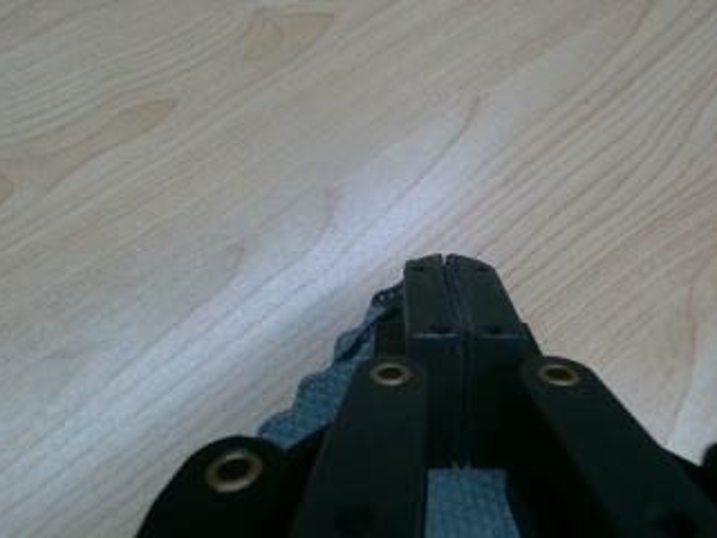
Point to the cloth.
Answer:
(312, 406)

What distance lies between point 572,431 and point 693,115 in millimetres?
176

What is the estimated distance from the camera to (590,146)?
0.168 m

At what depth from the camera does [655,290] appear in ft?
0.483

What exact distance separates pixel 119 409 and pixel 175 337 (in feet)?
0.071

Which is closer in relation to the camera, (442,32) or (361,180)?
(361,180)

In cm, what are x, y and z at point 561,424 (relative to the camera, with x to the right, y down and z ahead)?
(2.6, 2.0, 6.1)

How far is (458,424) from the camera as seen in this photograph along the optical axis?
3.25 inches

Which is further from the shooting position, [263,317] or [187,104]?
[187,104]

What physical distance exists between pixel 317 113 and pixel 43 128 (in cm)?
8.4

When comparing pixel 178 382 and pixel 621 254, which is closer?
pixel 178 382

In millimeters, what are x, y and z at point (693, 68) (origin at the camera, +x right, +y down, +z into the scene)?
(137, -82, 188)

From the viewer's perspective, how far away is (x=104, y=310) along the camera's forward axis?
0.136 metres

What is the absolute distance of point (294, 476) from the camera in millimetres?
63

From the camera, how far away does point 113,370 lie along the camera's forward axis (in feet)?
0.427

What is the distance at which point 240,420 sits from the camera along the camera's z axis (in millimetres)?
127

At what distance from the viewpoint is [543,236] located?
6.01 inches
